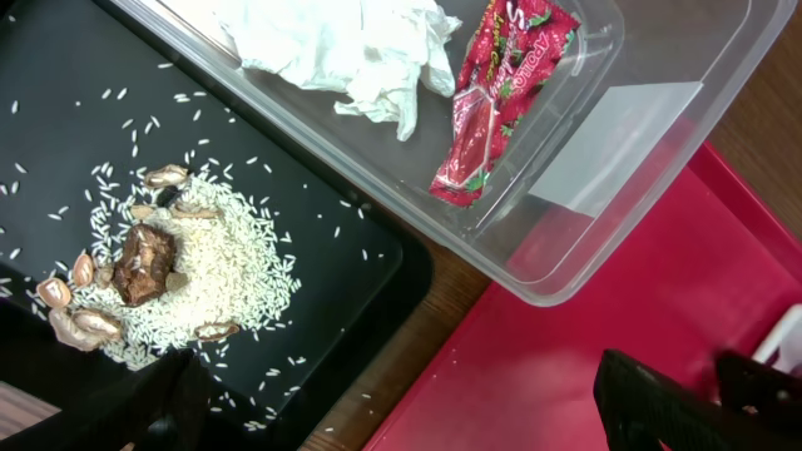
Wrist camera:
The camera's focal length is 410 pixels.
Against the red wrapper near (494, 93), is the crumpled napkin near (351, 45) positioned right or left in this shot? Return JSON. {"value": "left"}
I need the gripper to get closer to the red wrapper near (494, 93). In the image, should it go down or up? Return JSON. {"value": "up"}
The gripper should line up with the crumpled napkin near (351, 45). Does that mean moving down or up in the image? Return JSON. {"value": "up"}
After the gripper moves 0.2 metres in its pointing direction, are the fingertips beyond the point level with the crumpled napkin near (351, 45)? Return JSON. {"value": true}
